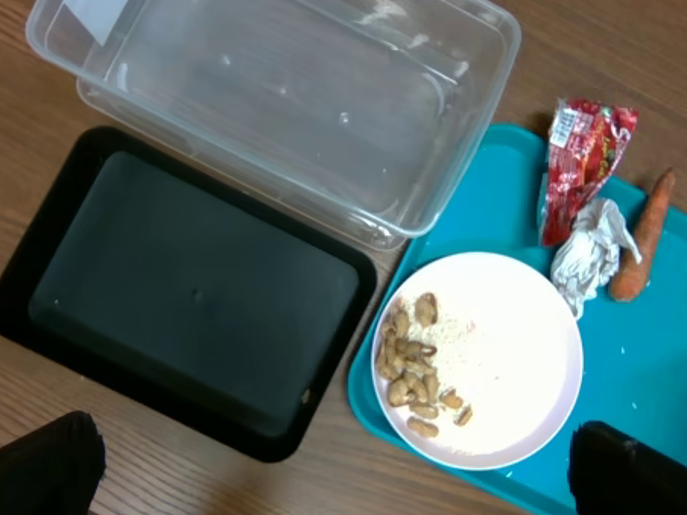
Operator: Can you tell whether the black tray at column 172, row 287 is broader than 0.1 meters?
Robot: Yes.
Operator: Using depth, how far is the red snack wrapper at column 595, row 126 from the teal tray at column 678, row 347, in metres?
Robot: 0.223 meters.
Operator: Give me a length estimate for the black tray at column 172, row 287. Answer in metres.
Robot: 0.282 meters.
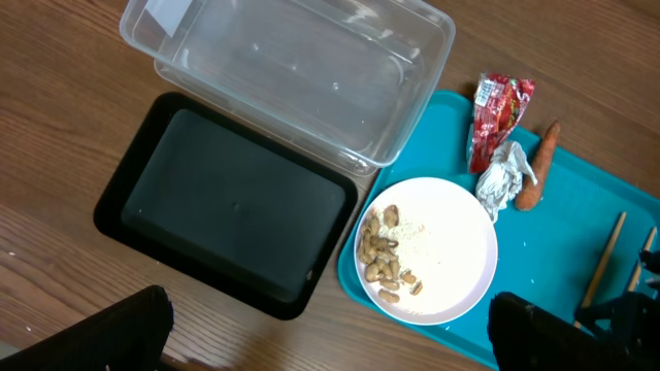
Operator: Using depth, how far is the red snack wrapper at column 502, row 97 from the black tray at column 219, row 201, in metres?
Robot: 0.386 meters.
